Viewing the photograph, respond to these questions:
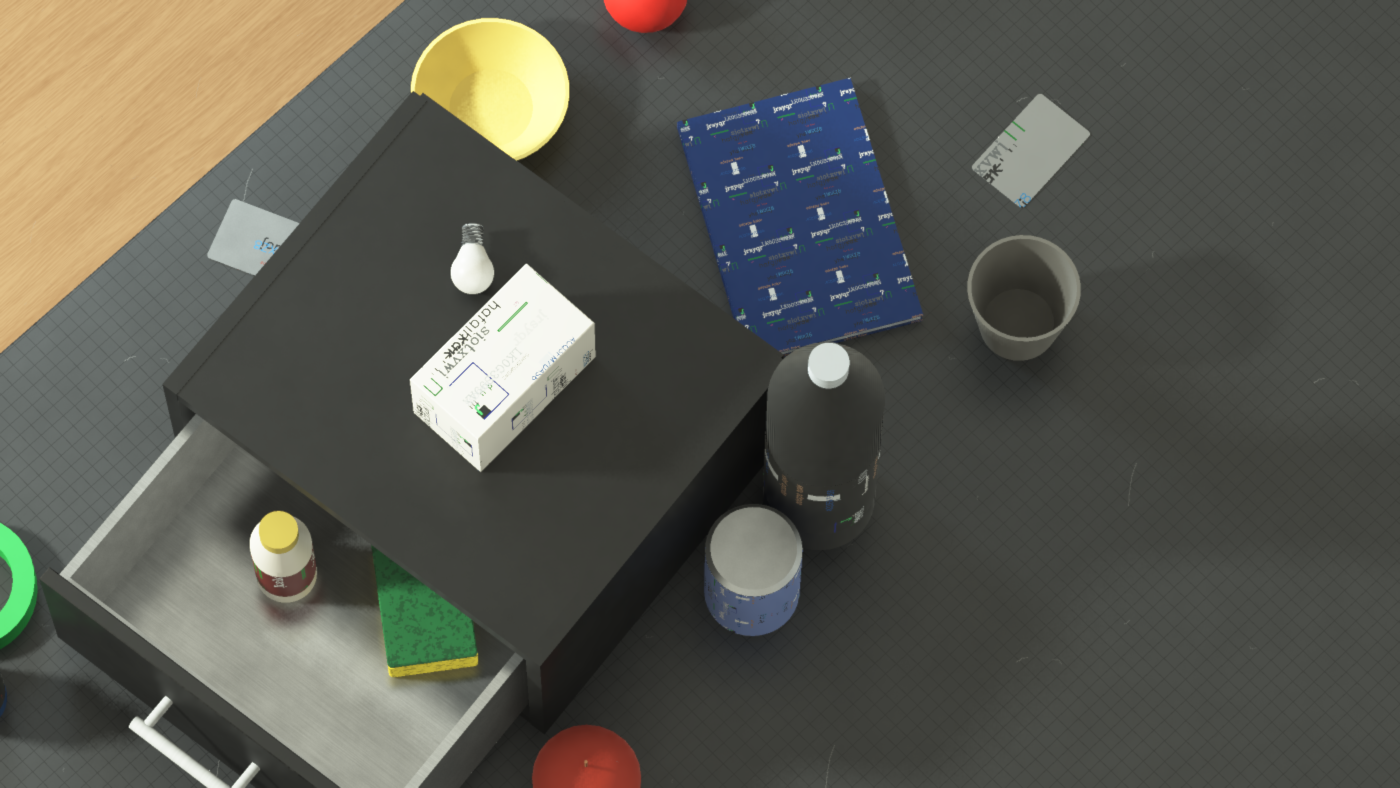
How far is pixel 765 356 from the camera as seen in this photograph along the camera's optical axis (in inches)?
180.35

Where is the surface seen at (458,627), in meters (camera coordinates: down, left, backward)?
(0.179, 0.185, -4.646)

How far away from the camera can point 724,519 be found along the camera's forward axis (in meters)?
4.611

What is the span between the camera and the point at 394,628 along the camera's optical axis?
4645 mm

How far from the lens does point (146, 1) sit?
5.759 m

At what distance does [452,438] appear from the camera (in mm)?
4534

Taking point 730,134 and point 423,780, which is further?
point 730,134

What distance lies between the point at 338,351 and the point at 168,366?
9.31 inches

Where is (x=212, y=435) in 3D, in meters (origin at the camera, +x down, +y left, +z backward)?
(0.032, 0.375, -4.654)

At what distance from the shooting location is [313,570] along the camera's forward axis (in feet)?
15.298

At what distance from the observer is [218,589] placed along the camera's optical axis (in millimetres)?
4688

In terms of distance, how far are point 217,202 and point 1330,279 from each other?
0.885 m

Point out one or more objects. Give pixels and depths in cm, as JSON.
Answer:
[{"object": "book", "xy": [800, 218], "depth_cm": 479.7}, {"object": "bowl", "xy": [497, 82], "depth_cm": 484.5}]

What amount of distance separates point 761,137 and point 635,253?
25.3cm

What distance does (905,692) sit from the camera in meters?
4.681

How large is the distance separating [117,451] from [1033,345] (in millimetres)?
721
